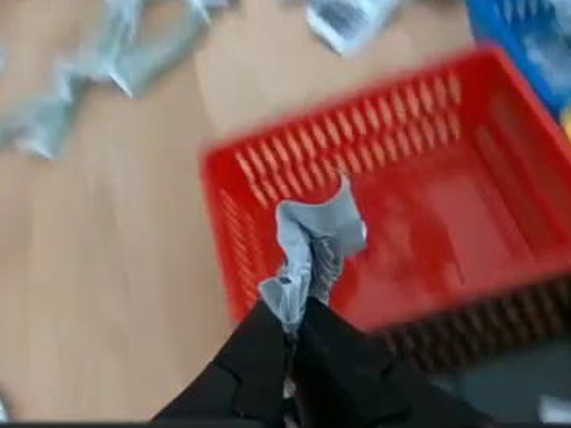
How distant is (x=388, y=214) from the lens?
27.7 centimetres

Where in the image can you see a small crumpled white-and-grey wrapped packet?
(313,249)

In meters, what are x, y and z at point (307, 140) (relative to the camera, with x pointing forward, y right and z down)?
(0.263, 0.010, -0.037)

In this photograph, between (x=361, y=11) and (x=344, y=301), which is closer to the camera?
(x=344, y=301)

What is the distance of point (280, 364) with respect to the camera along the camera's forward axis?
7.3cm

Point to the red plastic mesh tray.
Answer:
[419,199]

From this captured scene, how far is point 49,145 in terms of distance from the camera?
36.0cm

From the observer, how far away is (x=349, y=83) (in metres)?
0.329

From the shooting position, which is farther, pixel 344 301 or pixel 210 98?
pixel 210 98

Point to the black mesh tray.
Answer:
(543, 369)

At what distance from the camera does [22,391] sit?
0.277 m

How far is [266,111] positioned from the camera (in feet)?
1.095

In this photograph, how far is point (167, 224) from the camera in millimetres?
309

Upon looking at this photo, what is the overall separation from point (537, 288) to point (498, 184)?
0.085m

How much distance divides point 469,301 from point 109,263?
0.210m

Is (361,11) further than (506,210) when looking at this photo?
Yes

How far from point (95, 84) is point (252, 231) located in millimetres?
206

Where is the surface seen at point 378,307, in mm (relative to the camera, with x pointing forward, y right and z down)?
(255, 46, 47)

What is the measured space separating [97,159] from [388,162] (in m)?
0.200

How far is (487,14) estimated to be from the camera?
0.843ft
